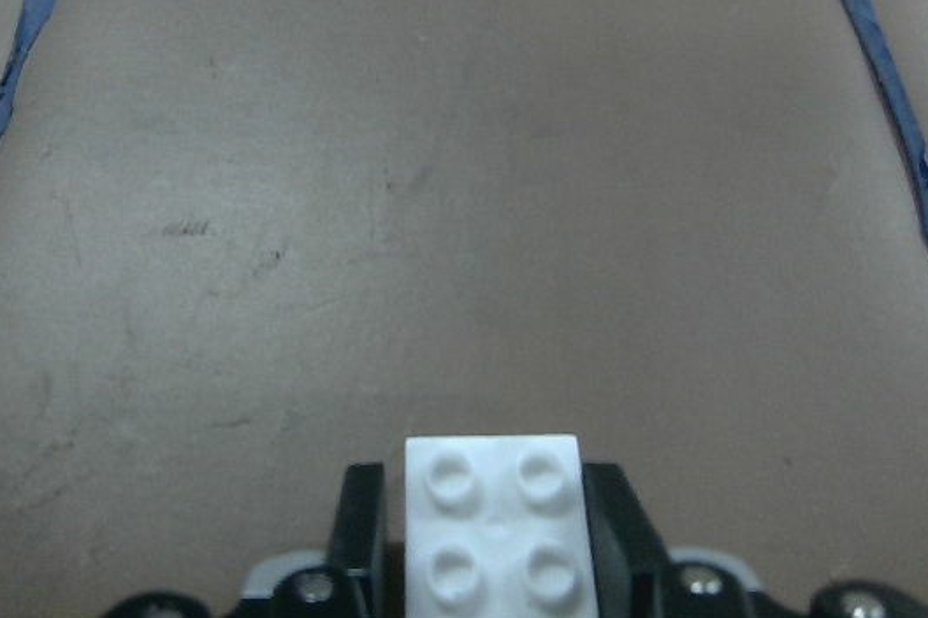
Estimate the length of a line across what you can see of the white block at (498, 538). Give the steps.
Actual span ≈ 3.1 cm
Edges: (406, 538), (587, 538)
Span in pixels = 587 − 406 = 181 px
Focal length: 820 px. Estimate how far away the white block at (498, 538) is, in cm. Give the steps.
Distance from the camera = focal length × actual span ÷ span in pixels = 820 × 3.1 ÷ 181 = 14.0 cm
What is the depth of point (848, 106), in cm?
22.1
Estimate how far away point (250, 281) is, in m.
0.19
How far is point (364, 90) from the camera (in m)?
0.23
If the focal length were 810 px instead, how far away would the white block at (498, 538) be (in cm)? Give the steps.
Distance from the camera = focal length × actual span ÷ span in pixels = 810 × 3.1 ÷ 181 = 13.9 cm
